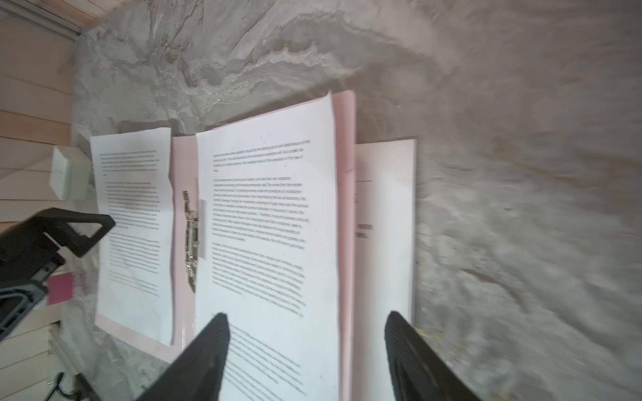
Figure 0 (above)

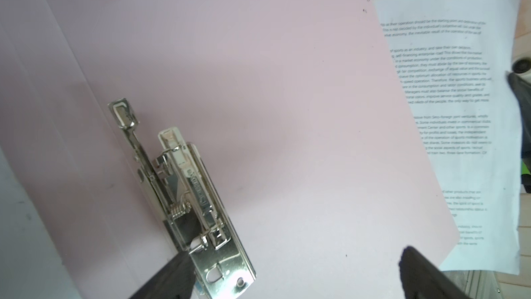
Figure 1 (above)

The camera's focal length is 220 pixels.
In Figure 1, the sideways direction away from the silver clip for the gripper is right.
